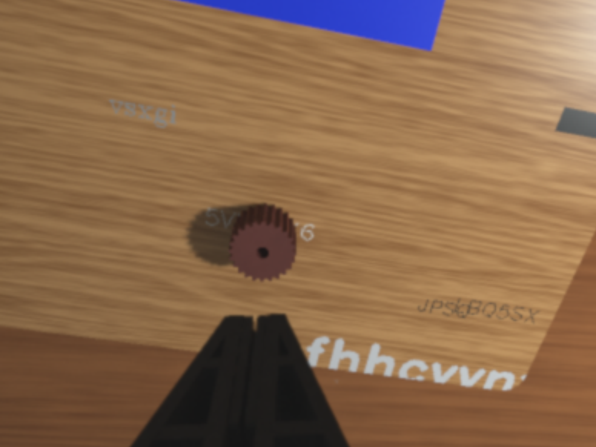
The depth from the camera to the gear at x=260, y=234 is 9.5 inches.
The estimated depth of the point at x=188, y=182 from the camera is 10.0 inches.
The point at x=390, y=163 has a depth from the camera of 9.8 inches.
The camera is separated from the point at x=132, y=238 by 10.4 inches.
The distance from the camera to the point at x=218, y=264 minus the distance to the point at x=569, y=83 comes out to 1.4 inches.
